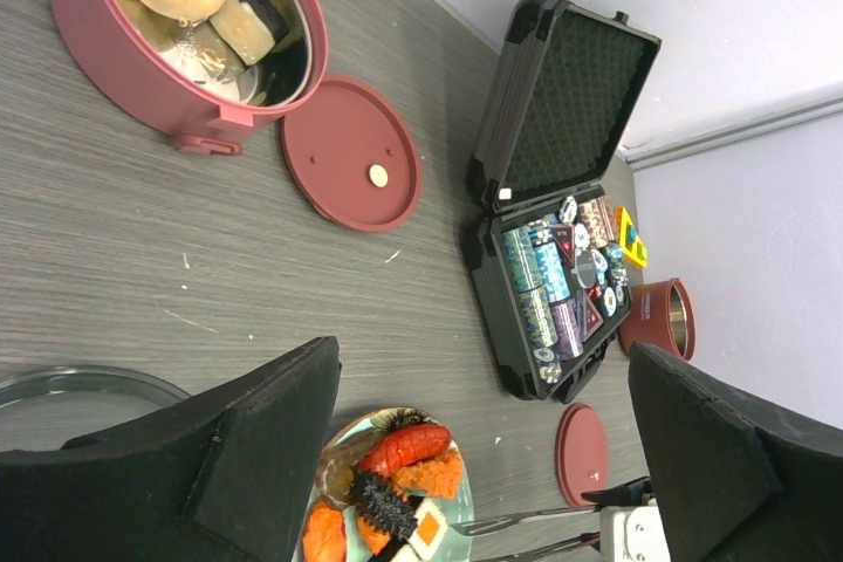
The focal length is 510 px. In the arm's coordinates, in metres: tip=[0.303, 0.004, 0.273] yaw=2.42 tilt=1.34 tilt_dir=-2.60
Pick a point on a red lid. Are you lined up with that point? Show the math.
Red lid: pixel (343, 134)
Going straight down, the gripper lands at: (145, 397)
Error right in the image ≈ 0.109 m
Error up in the image ≈ 0.238 m
Image right, in the arm's axes = (cos(yaw), sin(yaw)) = (cos(2.42), sin(2.42)) = (-0.751, 0.661)
Image up, in the arm's axes = (-sin(yaw), cos(yaw)) = (-0.661, -0.751)
Move = error right × image right + error up × image up = 0.109 × (-0.751, 0.661) + 0.238 × (-0.661, -0.751) = (-0.239, -0.107) m
Target = tip + move = (0.303, 0.004) + (-0.239, -0.107) = (0.064, -0.103) m
Length of the move = √((-0.239)² + (-0.107)²) = 0.262 m
Lined up (within 0.02 m)? 0.262 ≥ 0.02, so no
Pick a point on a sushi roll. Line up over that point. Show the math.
Sushi roll: pixel (251, 24)
Going straight down, the gripper lands at: (145, 397)
Error right in the image ≈ 0.000 m
Error up in the image ≈ 0.254 m
Image right, in the arm's axes = (cos(yaw), sin(yaw)) = (cos(2.42), sin(2.42)) = (-0.751, 0.661)
Image up, in the arm's axes = (-sin(yaw), cos(yaw)) = (-0.661, -0.751)
Move = error right × image right + error up × image up = 0.000 × (-0.751, 0.661) + 0.254 × (-0.661, -0.751) = (-0.168, -0.191) m
Target = tip + move = (0.303, 0.004) + (-0.168, -0.191) = (0.135, -0.187) m
Length of the move = √((-0.168)² + (-0.191)²) = 0.254 m
Lined up before moving (within 0.02 m)? 0.254 ≥ 0.02, so no
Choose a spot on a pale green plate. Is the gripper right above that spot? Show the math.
Pale green plate: pixel (458, 508)
Going straight down, the gripper lands at: (145, 397)
Error right in the image ≈ 0.275 m
Error up in the image ≈ -0.082 m
Image right, in the arm's axes = (cos(yaw), sin(yaw)) = (cos(2.42), sin(2.42)) = (-0.751, 0.661)
Image up, in the arm's axes = (-sin(yaw), cos(yaw)) = (-0.661, -0.751)
Move = error right × image right + error up × image up = 0.275 × (-0.751, 0.661) + (-0.082) × (-0.661, -0.751) = (-0.152, 0.243) m
Target = tip + move = (0.303, 0.004) + (-0.152, 0.243) = (0.151, 0.247) m
Length of the move = √((-0.152)² + 0.243²) = 0.287 m
Lined up (within 0.02 m)? 0.287 ≥ 0.02, so no
